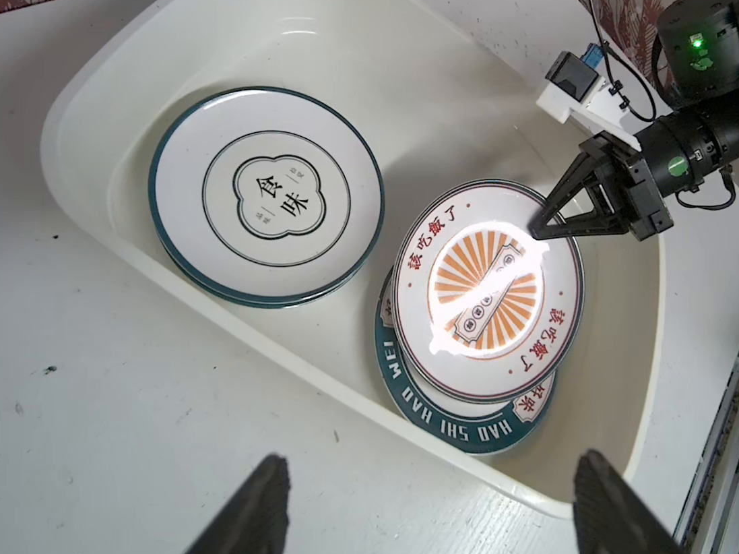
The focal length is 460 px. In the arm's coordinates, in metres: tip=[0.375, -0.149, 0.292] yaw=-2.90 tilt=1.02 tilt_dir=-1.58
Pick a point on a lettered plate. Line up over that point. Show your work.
Lettered plate: at (265, 186)
Spot straight below the gripper: (276, 481)
Offset right in the image: about -0.042 m
Offset up in the image: about 0.201 m
Image right, in the arm's axes = (cos(yaw), sin(yaw)) = (cos(-2.90), sin(-2.90)) = (-0.971, -0.239)
Image up, in the arm's axes = (-sin(yaw), cos(yaw)) = (0.239, -0.971)
Move = offset right * image right + offset up * image up = -0.042 * (-0.971, -0.239) + 0.201 * (0.239, -0.971) = (0.089, -0.185) m
New position = tip + move = (0.375, -0.149) + (0.089, -0.185) = (0.464, -0.334) m
Distance to move = sqrt(0.089^2 + (-0.185)^2) = 0.205 m
Lined up before moving (within 0.02 m)? 0.205 >= 0.02, so no
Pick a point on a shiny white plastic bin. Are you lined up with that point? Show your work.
Shiny white plastic bin: at (283, 15)
Spot straight below the gripper: (276, 481)
Offset right in the image: about -0.055 m
Offset up in the image: about 0.372 m
Image right, in the arm's axes = (cos(yaw), sin(yaw)) = (cos(-2.90), sin(-2.90)) = (-0.971, -0.239)
Image up, in the arm's axes = (-sin(yaw), cos(yaw)) = (0.239, -0.971)
Move = offset right * image right + offset up * image up = -0.055 * (-0.971, -0.239) + 0.372 * (0.239, -0.971) = (0.142, -0.348) m
New position = tip + move = (0.375, -0.149) + (0.142, -0.348) = (0.517, -0.497) m
Distance to move = sqrt(0.142^2 + (-0.348)^2) = 0.376 m
Lined up (within 0.02 m)? 0.376 >= 0.02, so no
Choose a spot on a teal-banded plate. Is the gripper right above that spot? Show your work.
Teal-banded plate: at (481, 428)
Spot straight below the gripper: (276, 481)
Offset right in the image: about 0.157 m
Offset up in the image: about 0.035 m
Image right, in the arm's axes = (cos(yaw), sin(yaw)) = (cos(-2.90), sin(-2.90)) = (-0.971, -0.239)
Image up, in the arm's axes = (-sin(yaw), cos(yaw)) = (0.239, -0.971)
Move = offset right * image right + offset up * image up = 0.157 * (-0.971, -0.239) + 0.035 * (0.239, -0.971) = (-0.144, -0.072) m
New position = tip + move = (0.375, -0.149) + (-0.144, -0.072) = (0.231, -0.221) m
Distance to move = sqrt((-0.144)^2 + (-0.072)^2) = 0.161 m
Lined up (within 0.02 m)? 0.161 >= 0.02, so no
